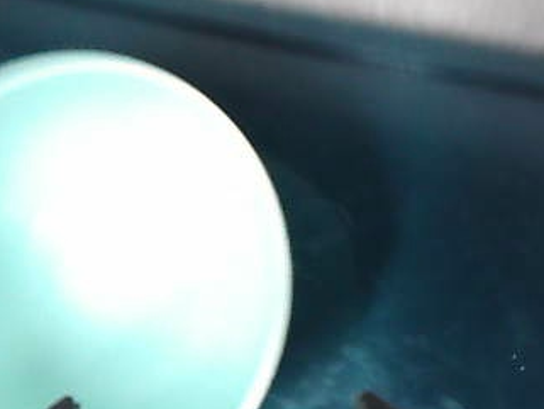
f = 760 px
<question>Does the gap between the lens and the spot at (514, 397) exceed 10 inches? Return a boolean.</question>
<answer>false</answer>
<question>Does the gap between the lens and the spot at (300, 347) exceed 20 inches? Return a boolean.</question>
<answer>false</answer>
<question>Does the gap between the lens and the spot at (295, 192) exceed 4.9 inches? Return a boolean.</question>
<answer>true</answer>
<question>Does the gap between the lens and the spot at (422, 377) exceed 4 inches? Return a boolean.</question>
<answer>true</answer>
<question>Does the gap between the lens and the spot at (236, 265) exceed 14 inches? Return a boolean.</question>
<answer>false</answer>
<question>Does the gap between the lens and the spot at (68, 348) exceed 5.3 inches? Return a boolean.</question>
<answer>true</answer>
